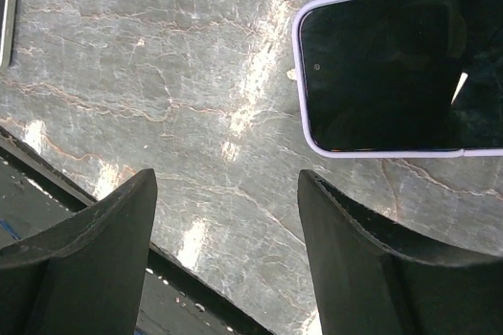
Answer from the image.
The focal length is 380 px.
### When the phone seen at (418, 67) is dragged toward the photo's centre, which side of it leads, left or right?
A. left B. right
A.

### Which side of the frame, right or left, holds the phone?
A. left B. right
B.

